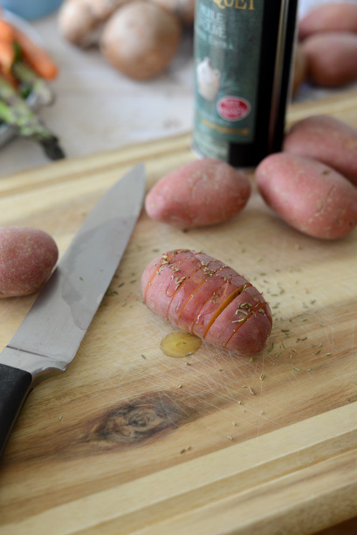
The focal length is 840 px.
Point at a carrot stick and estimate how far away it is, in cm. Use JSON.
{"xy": [35, 56], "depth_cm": 78.7}
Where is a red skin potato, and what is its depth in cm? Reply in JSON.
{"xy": [208, 307], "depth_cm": 50.0}
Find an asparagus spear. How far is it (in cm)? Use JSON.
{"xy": [33, 82], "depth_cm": 76.6}
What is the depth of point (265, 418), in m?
0.487
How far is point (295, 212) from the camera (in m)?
0.573
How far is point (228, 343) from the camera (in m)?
0.499
